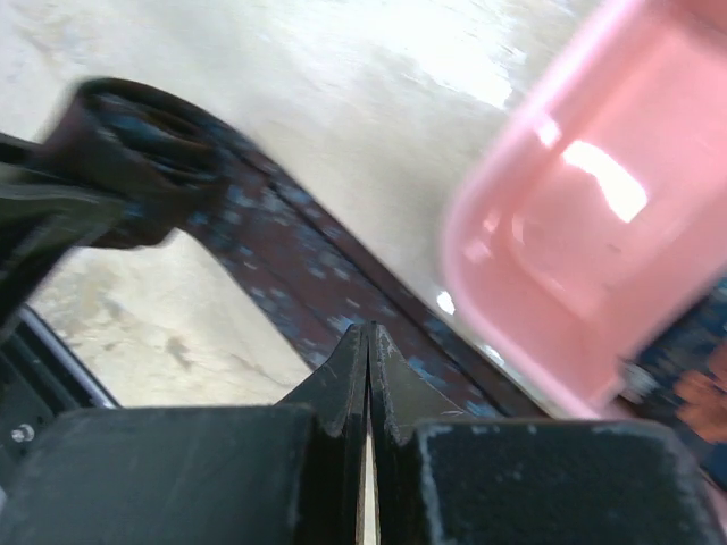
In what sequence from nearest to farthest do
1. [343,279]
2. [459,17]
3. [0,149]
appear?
[0,149]
[459,17]
[343,279]

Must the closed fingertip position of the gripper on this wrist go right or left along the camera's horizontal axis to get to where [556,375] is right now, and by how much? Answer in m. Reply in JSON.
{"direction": "right", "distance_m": 0.050}

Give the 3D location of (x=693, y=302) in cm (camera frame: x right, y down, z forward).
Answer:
(7.7, 0.6, 10.6)

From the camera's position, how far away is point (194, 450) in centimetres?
3.2

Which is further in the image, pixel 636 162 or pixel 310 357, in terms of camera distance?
pixel 310 357

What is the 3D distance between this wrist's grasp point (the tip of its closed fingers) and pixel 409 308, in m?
0.066

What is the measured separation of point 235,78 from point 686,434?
0.789 ft

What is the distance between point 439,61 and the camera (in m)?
0.193

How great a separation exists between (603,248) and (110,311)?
0.955 ft

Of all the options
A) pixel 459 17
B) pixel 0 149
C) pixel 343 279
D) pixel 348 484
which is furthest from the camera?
pixel 343 279

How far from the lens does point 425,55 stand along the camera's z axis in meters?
0.195

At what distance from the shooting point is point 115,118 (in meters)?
0.162

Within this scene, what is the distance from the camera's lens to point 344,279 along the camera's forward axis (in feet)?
0.725

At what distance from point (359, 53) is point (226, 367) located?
18.5 cm

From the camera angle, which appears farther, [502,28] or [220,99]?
[220,99]

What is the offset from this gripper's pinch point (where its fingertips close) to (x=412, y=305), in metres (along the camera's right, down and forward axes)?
(0.020, -0.005, 0.063)

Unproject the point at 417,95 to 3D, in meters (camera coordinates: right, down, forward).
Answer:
(0.020, -0.082, 0.199)

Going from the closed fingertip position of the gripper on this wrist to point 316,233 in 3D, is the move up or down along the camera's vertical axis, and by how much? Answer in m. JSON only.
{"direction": "up", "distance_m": 0.041}

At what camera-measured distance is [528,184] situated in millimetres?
184

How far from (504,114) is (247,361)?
7.39 inches

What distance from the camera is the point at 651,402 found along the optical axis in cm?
11.6

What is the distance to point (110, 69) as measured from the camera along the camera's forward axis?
0.848 ft

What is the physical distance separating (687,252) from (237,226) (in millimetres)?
201

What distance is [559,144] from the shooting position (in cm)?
17.9

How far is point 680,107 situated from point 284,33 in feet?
0.575

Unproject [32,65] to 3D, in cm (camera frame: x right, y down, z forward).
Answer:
(-21.6, -13.6, 28.0)

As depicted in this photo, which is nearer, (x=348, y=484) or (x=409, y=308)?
(x=348, y=484)
